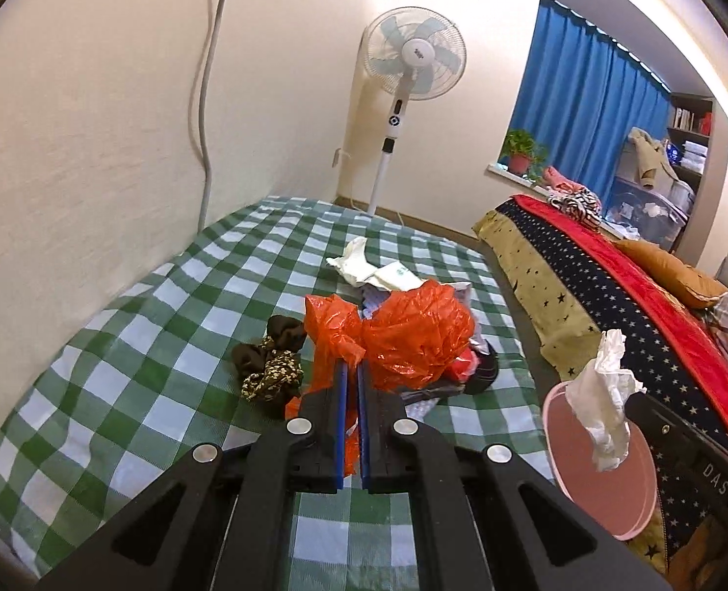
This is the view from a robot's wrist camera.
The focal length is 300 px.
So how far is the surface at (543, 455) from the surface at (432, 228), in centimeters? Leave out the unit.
152.4
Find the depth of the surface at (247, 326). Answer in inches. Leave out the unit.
10.7
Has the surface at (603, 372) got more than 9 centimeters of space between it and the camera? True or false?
True
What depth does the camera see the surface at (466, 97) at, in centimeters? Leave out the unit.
122.8
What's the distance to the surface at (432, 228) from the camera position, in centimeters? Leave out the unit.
163.1
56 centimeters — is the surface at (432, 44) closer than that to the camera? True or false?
False
